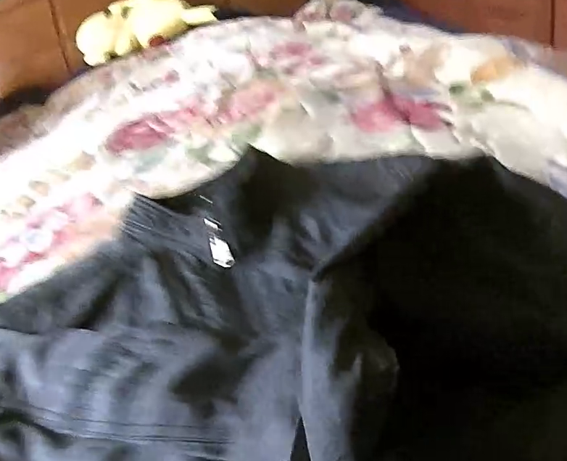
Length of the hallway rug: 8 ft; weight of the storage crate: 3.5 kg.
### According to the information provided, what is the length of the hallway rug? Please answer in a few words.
8 ft.

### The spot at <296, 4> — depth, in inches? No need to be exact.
approx. 61 in

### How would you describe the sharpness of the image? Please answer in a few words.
Soft and somewhat blurry.

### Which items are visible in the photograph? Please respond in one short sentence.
The photograph shows a dark zip-up garment, a floral bed covering, a yellow plush toy and a brown wooden surface in the background.

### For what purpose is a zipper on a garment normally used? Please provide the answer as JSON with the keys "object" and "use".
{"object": "zipper", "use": "fastening and unfastening a garment"}

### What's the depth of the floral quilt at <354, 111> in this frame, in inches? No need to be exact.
approx. 24 in

